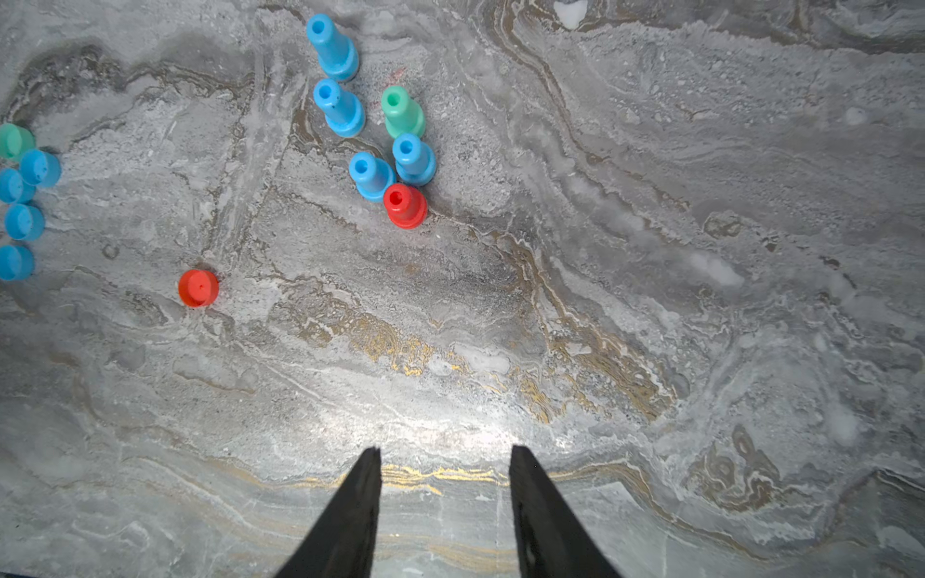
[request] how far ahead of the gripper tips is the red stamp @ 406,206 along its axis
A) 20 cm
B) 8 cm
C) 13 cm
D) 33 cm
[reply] C
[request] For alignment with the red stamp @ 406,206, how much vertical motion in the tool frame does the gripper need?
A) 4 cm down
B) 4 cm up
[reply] B
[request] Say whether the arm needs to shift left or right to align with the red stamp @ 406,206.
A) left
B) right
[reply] A
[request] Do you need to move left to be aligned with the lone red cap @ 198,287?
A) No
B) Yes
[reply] B
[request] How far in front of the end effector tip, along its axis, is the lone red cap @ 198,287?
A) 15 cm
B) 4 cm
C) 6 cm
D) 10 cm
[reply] A
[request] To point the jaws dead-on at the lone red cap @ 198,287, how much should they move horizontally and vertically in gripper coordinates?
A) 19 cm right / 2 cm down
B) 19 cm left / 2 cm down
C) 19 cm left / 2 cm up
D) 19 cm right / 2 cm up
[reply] B
